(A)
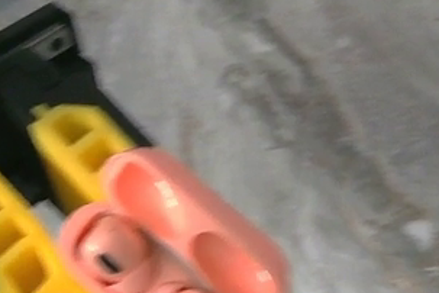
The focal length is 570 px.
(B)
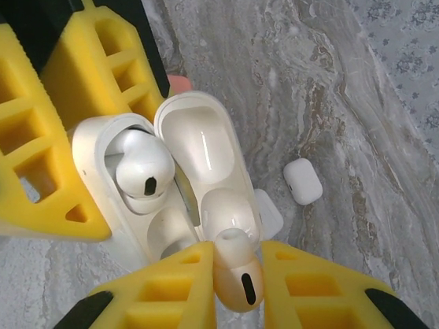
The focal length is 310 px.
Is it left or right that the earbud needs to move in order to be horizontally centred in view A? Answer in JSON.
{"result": "right"}
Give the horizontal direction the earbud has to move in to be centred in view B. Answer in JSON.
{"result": "right"}
